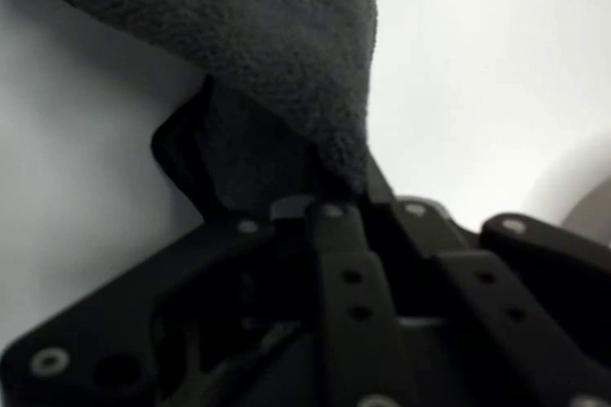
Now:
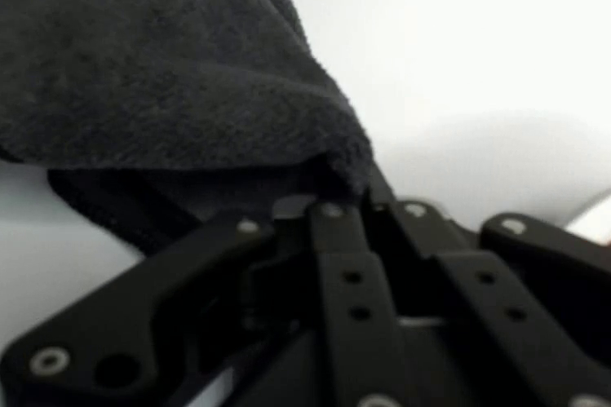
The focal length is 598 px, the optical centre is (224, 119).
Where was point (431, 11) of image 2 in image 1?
hidden
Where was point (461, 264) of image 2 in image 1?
on the gripper
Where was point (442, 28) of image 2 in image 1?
hidden
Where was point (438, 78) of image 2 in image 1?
hidden
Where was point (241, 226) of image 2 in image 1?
on the gripper
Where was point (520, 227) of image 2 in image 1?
on the gripper
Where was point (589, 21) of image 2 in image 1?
[465, 187]
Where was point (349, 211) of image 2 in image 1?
on the gripper
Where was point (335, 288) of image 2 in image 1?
on the gripper
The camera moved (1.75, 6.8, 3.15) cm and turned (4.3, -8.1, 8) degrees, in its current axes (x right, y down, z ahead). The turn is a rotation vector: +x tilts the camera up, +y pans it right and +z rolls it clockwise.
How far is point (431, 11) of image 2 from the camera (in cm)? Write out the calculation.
Same point in image 1: hidden, so can't triangulate
Estimated depth ≈ 21.7 cm
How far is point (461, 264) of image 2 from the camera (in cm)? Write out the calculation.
Same point in image 1: it moves with the camera, so can't triangulate
Estimated depth ≈ 10.2 cm
